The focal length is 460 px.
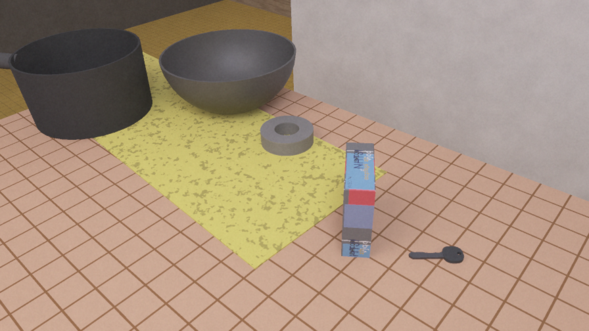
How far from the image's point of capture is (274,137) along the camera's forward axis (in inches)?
22.69

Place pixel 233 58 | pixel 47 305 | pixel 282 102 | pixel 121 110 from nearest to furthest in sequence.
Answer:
1. pixel 47 305
2. pixel 121 110
3. pixel 282 102
4. pixel 233 58

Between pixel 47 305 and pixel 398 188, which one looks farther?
pixel 398 188

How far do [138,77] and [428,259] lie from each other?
45.1cm

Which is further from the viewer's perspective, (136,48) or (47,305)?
(136,48)

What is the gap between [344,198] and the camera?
0.397m

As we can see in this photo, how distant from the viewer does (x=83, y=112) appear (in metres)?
0.601

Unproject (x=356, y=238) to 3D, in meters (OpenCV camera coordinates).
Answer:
(0.057, 0.066, 0.422)

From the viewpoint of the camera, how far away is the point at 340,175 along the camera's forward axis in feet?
1.774

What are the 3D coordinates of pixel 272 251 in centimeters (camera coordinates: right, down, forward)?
(-2.1, 8.3, 44.5)

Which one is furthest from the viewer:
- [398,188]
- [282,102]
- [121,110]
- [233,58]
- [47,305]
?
[233,58]

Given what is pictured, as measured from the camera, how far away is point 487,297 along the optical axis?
39.6 cm

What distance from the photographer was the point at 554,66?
2.467 feet

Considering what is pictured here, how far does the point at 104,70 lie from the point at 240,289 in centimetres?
34.8

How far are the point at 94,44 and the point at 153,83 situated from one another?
10.3cm

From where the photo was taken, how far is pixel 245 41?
2.421 ft

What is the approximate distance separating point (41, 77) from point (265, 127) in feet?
0.926

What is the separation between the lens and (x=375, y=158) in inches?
22.39

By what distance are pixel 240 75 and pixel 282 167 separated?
24.5 cm

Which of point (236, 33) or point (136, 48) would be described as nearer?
point (136, 48)

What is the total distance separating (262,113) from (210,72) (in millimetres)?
134

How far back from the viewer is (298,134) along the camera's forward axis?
0.581 m

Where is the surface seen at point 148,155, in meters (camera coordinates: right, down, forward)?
(-0.185, -0.012, 0.586)
